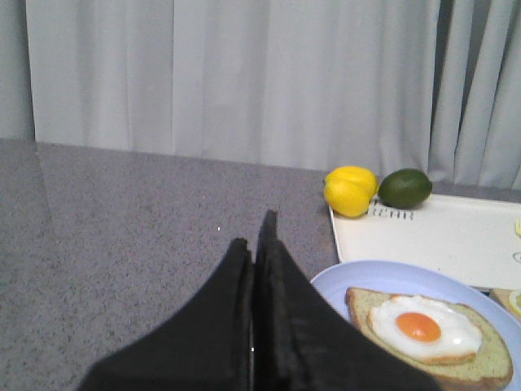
Question: Teleop here, how wide is the avocado so I can set the jaws (meters)?
Answer: Around 0.083 metres

Question: How wide is the whole lemon at x=344, y=195, for grasping purposes (meters)?
Answer: Around 0.071 metres

